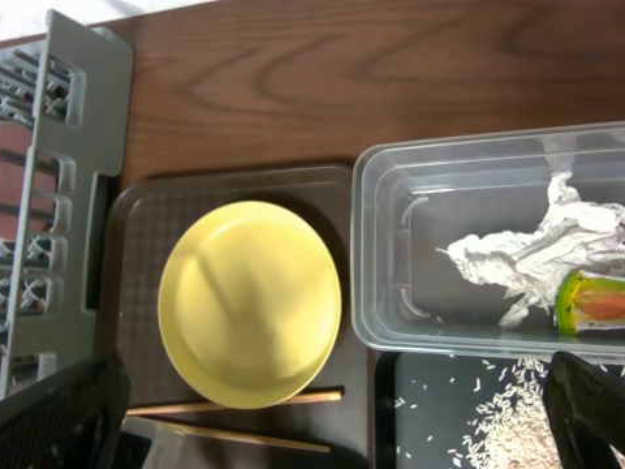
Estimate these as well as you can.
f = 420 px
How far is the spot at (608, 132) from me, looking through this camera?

0.271 m

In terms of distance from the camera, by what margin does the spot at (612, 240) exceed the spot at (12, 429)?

0.220 m

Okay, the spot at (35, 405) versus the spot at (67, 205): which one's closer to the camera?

the spot at (35, 405)

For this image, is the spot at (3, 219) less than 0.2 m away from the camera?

no

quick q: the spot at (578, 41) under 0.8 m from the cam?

yes

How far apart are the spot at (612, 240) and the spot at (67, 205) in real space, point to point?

0.478 m

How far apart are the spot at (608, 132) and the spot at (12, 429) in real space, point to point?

0.333 m

